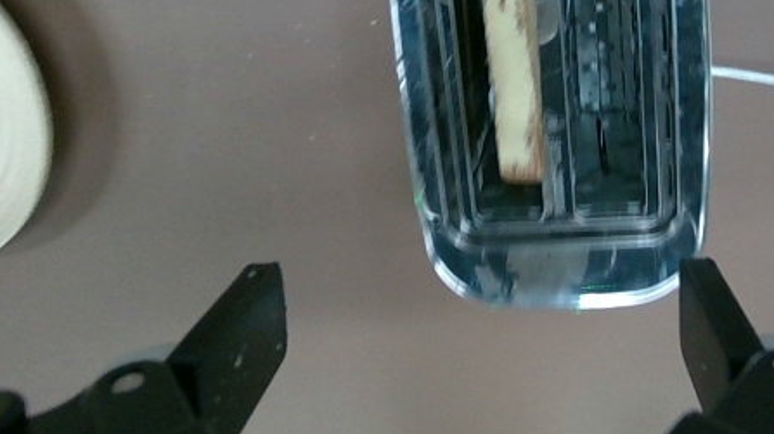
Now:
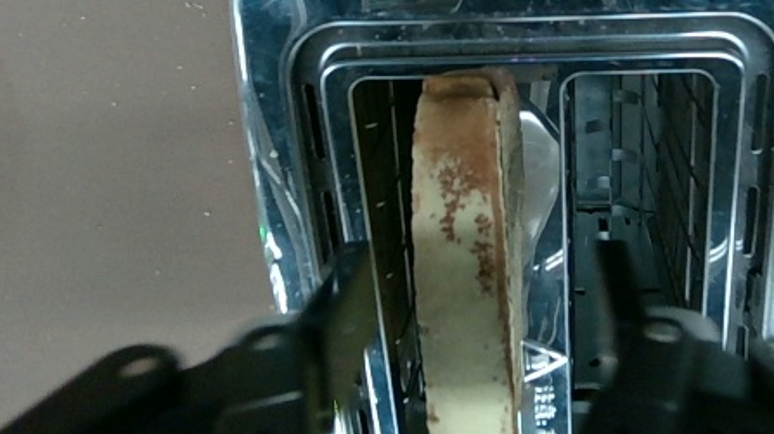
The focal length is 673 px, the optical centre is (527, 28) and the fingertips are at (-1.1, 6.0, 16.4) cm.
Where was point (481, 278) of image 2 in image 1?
[518, 28]
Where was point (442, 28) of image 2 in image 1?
out of view
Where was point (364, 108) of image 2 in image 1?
out of view
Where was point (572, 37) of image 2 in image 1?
out of view
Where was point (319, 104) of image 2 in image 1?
out of view
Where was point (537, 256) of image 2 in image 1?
[547, 57]
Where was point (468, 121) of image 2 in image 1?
out of view
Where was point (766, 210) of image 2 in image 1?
[670, 25]
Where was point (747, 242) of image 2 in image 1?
[664, 48]
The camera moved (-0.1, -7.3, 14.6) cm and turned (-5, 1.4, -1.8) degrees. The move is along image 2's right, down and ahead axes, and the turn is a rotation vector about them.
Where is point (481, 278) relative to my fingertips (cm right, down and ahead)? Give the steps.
In image 1: (518, 28)
Lens distortion: small
Corrected for the turn = (518, 28) rotated by (5, -1.4, 1.8) degrees = (502, -31)
Parallax in y = -31 - 278 = -309 px
Pixels from centre = -31 - 28 = -59 px
Depth = (focal length * move down - pixels from centre * move ahead) / parallax = (673 * (-7.3) - (-59) * 14.6) / (-309) = (-4912.9 - (-861.4)) / (-309) = -4051.5 / (-309) = 13.1 cm
Right of the camera = (x - centre x) * depth / focal length = (481 - 527) * 13.1 / 673 = -0.9 cm
Down from the camera = (y - centre y) * depth / focal length = (278 - 28) * 13.1 / 673 = 4.9 cm
Offset = (right, down, depth) - fingertips = (-0.9, 4.9, 13.1) - (-1.1, 6.0, 16.4) = (0.2, -1.1, -3.3) cm
If I closed now, would that point be between the fingertips? maybe
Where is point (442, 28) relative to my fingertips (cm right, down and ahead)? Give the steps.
In image 1: out of view, so can't triangulate
Estimated depth: about 15.5 cm
Right of the camera = (x - centre x) * depth / focal length = (442 - 527) * 15.5 / 673 = -2.0 cm
Down from the camera = (y - centre y) * depth / focal length = (28 - 28) * 15.5 / 673 = 0.0 cm
Offset = (right, down, depth) - fingertips = (-2.0, 0.0, 15.5) - (-1.1, 6.0, 16.4) = (-0.9, -6.0, -0.9) cm
If I closed now, would that point be between the fingertips? no
